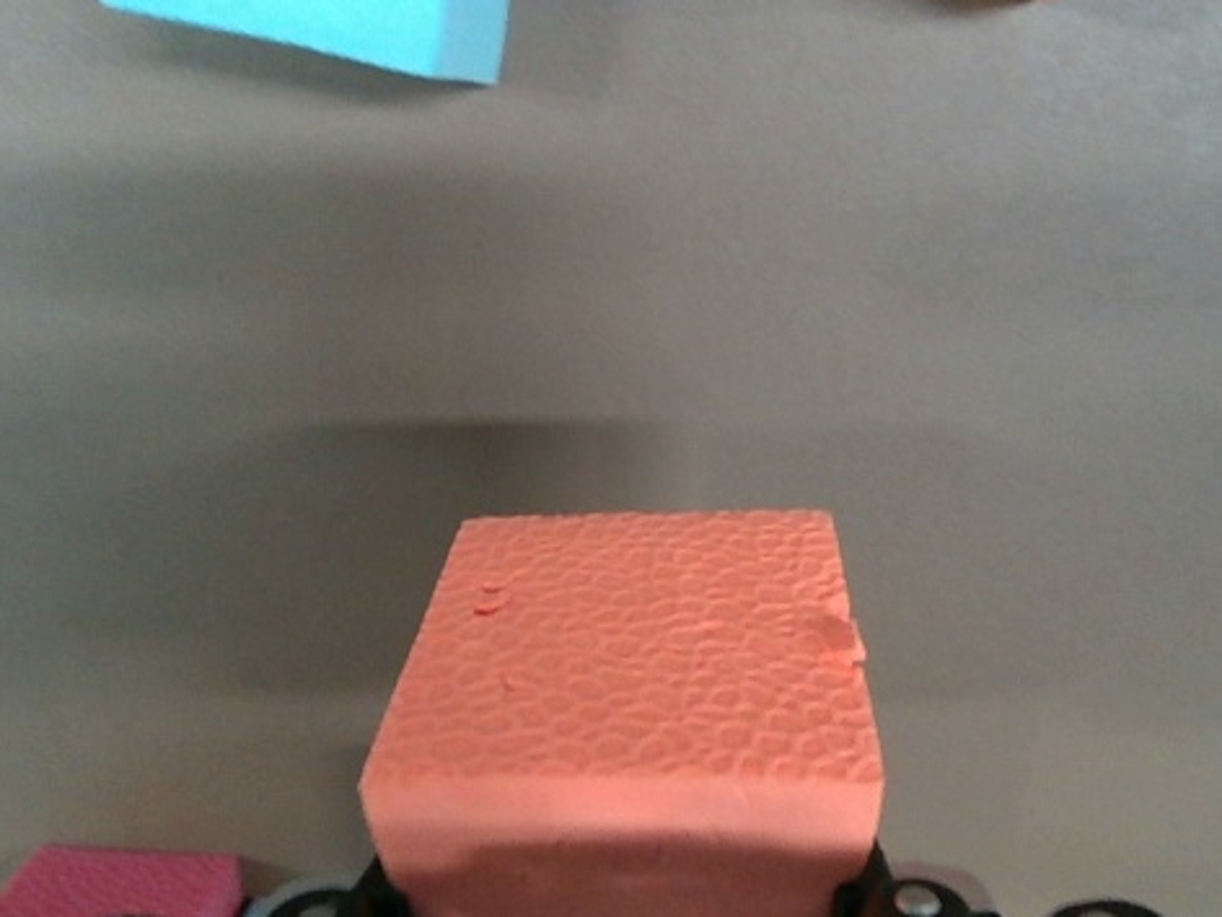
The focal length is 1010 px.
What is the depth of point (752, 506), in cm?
26.4
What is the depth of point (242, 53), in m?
0.23
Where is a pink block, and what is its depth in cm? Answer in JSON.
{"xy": [71, 887], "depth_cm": 28.6}
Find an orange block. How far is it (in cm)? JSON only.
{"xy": [625, 778], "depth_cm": 11.2}
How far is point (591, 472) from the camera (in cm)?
26.1
